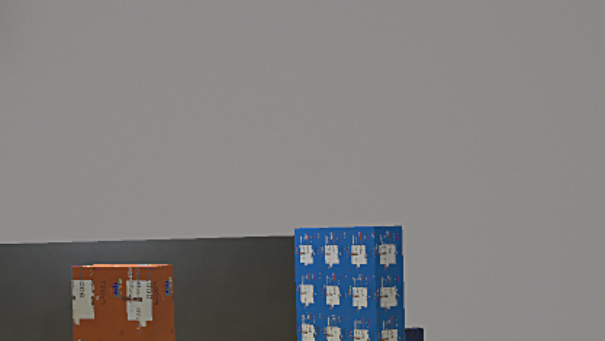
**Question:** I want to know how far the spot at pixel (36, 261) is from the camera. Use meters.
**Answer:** 1.85

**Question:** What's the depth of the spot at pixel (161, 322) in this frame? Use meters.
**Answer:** 1.62

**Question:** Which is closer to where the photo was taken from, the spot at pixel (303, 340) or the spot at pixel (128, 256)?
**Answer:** spot at pixel (303, 340)

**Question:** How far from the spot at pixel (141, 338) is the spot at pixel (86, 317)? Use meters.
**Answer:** 0.12

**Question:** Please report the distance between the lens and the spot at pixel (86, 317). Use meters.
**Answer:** 1.67

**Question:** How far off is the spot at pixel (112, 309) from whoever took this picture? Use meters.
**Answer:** 1.64

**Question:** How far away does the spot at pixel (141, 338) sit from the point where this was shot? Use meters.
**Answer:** 1.61

